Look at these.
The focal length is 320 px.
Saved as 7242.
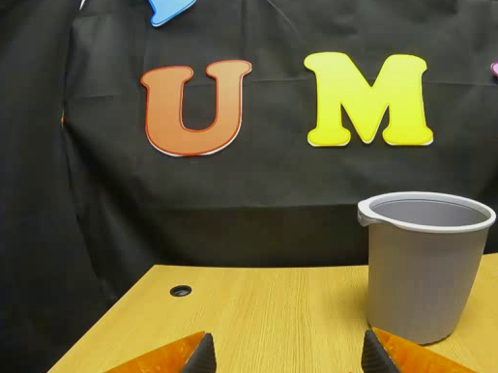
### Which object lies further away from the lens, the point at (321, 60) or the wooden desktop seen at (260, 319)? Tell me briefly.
Looks like the point at (321, 60).

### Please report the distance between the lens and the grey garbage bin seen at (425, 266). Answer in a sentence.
The grey garbage bin seen at (425, 266) sits about 33.2 cm away.

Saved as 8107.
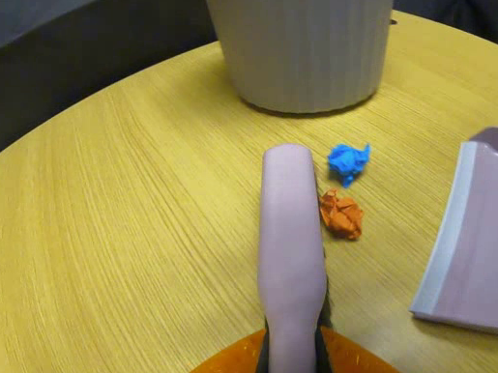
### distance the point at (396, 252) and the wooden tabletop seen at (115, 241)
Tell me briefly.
Best guess: 19.4 cm.

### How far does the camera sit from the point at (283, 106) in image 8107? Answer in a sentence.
It's roughly 26.7 cm from the lens.

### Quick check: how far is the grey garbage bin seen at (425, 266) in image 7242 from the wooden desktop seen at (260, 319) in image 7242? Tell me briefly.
Roughly 30.4 cm.

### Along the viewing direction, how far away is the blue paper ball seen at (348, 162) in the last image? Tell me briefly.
20.7 cm.

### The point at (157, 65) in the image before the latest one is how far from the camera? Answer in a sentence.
I'd estimate 80.9 cm.

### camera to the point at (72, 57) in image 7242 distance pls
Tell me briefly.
Roughly 75.7 cm from the viewpoint.

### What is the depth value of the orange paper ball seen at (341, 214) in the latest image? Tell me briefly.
Maybe 18.7 cm.

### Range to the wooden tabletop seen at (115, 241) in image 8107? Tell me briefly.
Depth: 21.2 cm.

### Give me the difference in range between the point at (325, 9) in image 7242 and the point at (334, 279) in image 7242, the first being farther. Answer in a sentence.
The point at (325, 9) in image 7242 sits 14.2 cm further back.

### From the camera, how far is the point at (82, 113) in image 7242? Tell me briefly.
Depth: 75.8 cm.

